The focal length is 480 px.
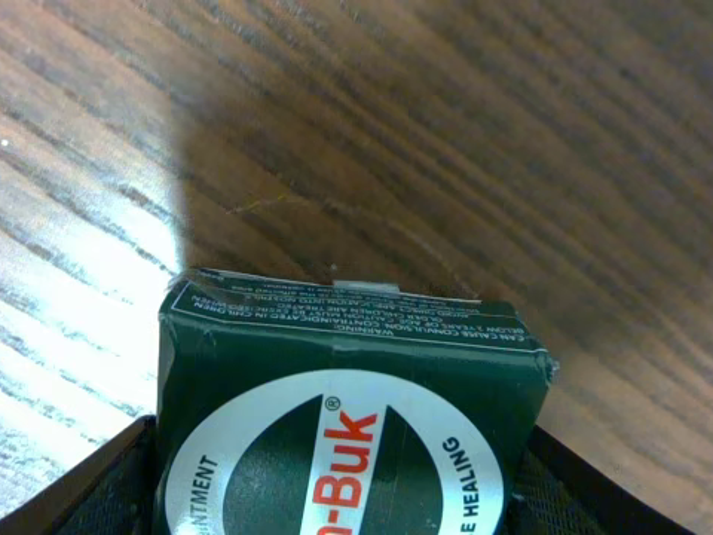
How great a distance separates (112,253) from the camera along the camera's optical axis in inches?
3.45

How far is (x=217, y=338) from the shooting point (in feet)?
0.219

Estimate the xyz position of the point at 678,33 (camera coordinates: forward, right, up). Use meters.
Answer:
(0.085, 0.054, 0.039)

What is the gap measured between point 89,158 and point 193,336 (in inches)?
1.61

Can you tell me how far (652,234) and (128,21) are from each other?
0.103 meters

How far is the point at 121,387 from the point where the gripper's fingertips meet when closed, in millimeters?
42

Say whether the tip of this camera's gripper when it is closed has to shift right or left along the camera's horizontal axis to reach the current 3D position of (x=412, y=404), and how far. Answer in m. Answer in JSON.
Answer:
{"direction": "right", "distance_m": 0.017}

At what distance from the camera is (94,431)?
10.0 centimetres

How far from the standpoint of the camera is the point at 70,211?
8.4cm

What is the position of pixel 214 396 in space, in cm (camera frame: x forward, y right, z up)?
(6.9, -2.1, -1.9)

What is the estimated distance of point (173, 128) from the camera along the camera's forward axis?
82 millimetres

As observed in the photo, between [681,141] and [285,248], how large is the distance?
0.075 metres

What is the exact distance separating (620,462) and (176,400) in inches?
4.07

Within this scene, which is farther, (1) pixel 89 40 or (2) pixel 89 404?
(2) pixel 89 404

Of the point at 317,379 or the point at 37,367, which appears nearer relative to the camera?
the point at 317,379

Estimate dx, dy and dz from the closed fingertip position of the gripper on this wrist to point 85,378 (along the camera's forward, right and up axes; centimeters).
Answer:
(0.1, -4.8, 1.1)

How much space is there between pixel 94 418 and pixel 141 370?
1.7 cm

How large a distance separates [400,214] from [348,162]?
0.045 ft

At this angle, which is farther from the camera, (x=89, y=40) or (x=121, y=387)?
(x=121, y=387)

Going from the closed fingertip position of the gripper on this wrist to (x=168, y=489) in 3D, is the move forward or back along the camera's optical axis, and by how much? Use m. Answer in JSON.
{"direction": "back", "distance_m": 0.021}

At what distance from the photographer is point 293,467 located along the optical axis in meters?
0.074

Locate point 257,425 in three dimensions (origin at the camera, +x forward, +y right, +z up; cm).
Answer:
(7.1, -1.5, -2.4)

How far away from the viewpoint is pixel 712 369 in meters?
0.110

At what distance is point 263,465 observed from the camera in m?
0.073

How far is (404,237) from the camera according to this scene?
3.64 inches
